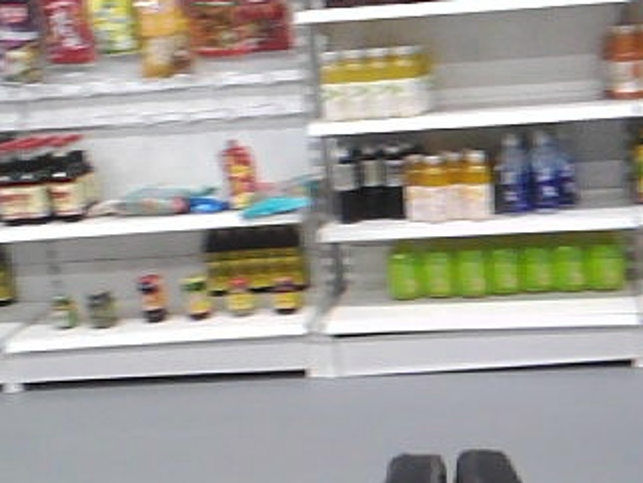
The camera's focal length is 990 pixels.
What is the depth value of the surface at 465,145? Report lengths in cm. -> It's about 288.1cm away.
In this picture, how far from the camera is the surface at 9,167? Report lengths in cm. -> The surface at 9,167 sits about 294.6cm away.
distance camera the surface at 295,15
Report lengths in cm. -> It's 271.6cm away.
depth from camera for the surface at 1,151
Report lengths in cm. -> 301.6cm, roughly.
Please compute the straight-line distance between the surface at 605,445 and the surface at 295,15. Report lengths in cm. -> approx 139.4cm
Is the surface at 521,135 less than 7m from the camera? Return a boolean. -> true
